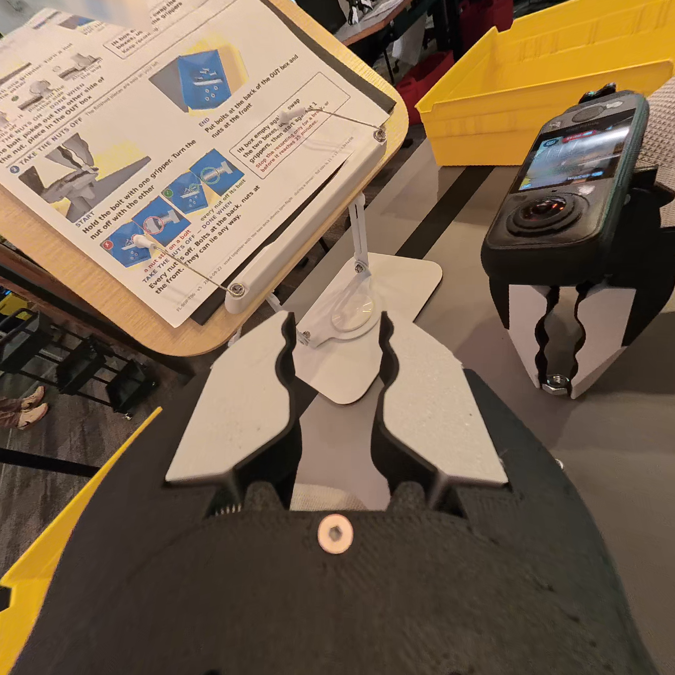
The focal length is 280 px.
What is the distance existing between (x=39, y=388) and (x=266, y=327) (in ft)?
12.874

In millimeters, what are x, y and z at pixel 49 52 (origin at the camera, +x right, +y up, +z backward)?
(-254, 252, -250)

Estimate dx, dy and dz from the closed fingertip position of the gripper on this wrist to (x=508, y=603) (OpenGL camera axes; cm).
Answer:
(2.5, -5.0, 10.1)

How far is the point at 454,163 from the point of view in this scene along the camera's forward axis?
0.476m

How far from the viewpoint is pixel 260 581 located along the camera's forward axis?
0.143ft

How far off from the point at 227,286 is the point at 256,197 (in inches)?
3.54

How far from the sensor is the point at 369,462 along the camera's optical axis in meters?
0.280

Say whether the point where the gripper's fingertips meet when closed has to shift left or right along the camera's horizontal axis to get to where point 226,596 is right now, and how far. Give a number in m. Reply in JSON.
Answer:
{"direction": "left", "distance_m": 0.017}

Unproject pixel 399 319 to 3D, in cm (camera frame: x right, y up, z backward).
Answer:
(2.6, 0.8, -11.8)

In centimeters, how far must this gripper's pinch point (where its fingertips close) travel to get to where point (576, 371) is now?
19.3

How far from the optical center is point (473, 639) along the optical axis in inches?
1.52

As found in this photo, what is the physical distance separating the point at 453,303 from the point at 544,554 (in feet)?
1.031

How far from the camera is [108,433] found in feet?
6.140

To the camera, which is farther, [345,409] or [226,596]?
[345,409]

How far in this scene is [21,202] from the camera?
0.726ft

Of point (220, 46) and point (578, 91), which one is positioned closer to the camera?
point (220, 46)

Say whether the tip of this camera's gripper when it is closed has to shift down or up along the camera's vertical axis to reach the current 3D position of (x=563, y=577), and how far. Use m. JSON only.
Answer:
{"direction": "down", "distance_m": 0.050}

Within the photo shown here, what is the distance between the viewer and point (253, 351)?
9.9cm

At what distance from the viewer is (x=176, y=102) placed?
24.9cm

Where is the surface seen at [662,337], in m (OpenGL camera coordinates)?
(0.262, 0.000, -0.229)

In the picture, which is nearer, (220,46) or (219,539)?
(219,539)

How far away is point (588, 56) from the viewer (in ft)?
1.349

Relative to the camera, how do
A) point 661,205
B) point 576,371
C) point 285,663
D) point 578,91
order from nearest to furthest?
point 285,663 < point 661,205 < point 576,371 < point 578,91

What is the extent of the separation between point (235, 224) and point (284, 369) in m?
0.192

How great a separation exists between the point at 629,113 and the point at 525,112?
0.968 ft

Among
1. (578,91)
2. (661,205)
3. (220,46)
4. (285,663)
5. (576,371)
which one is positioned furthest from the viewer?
(578,91)

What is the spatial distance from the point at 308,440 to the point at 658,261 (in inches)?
12.31
